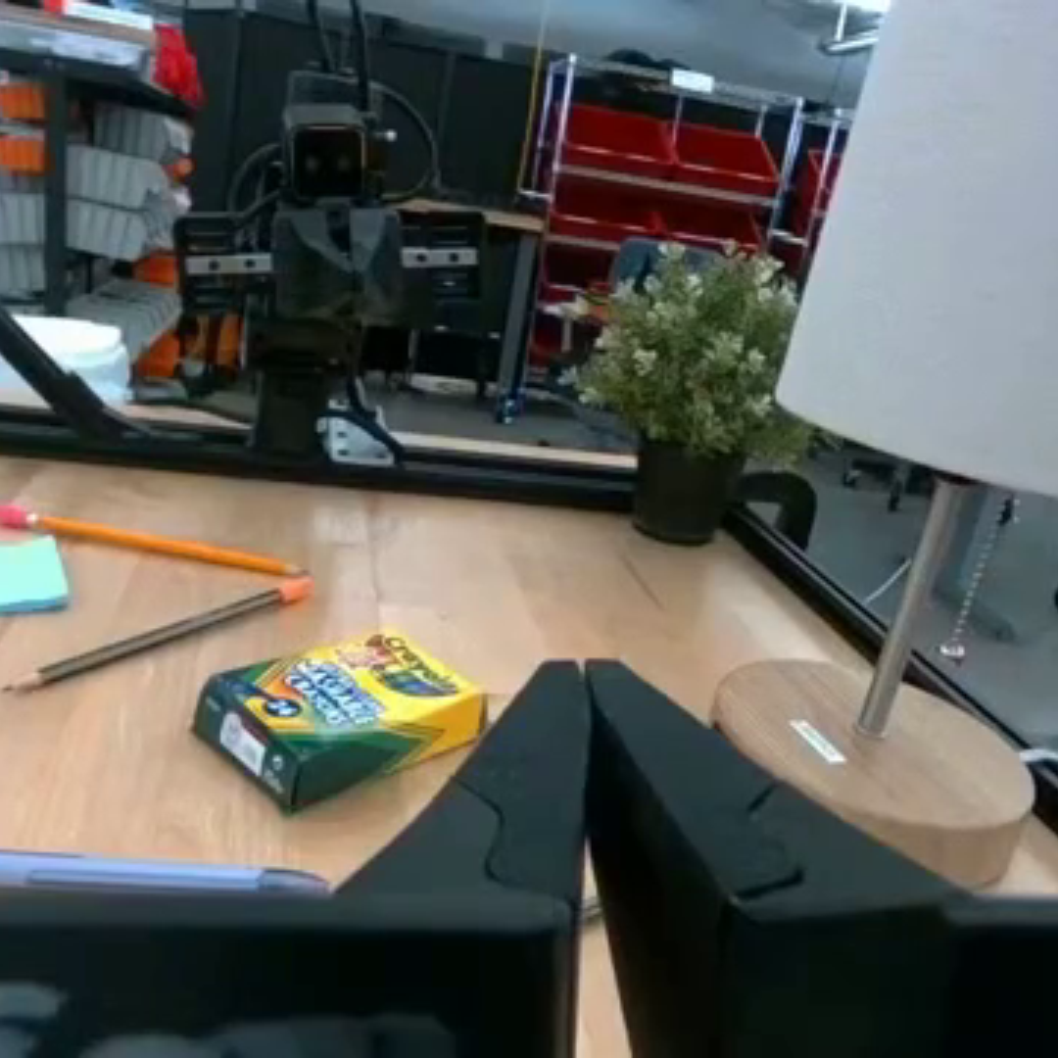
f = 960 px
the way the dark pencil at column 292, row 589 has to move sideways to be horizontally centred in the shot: right.
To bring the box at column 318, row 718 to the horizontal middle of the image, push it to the right.
